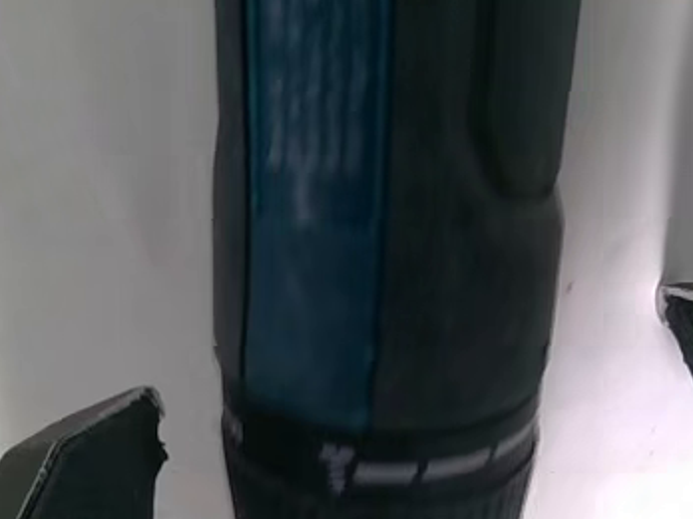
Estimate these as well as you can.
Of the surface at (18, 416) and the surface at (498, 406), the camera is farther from the surface at (18, 416).
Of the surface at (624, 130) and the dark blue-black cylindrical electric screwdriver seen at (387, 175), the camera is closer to the dark blue-black cylindrical electric screwdriver seen at (387, 175).
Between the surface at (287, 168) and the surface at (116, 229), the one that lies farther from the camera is the surface at (116, 229).
